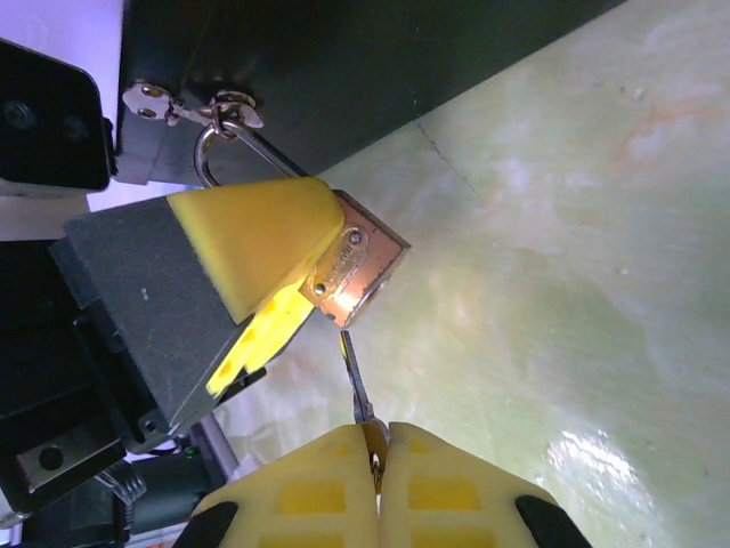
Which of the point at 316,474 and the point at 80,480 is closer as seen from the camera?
the point at 316,474

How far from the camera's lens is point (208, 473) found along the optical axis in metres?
0.39

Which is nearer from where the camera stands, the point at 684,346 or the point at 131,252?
the point at 684,346

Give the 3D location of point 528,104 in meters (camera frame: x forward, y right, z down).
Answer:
(0.111, 0.040, -0.043)

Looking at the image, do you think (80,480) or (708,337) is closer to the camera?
(708,337)

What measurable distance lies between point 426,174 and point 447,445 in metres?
0.09

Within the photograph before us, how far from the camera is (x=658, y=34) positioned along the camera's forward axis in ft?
0.28

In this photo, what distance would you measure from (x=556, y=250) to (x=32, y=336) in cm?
13.3

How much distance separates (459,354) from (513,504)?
71 millimetres

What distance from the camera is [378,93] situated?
123 mm

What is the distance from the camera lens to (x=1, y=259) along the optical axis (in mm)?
112

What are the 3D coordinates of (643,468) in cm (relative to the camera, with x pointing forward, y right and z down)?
(8.7, 5.4, 3.8)

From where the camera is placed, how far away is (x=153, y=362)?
0.11m

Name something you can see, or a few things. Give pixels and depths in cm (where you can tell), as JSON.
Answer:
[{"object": "table", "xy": [548, 263], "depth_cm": 10.6}, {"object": "key", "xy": [356, 377]}, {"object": "hasp", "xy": [222, 112], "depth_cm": 12.1}]

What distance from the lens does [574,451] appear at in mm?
99

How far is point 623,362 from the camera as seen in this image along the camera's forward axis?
0.297 ft

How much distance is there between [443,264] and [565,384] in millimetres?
51

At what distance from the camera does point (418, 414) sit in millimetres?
149
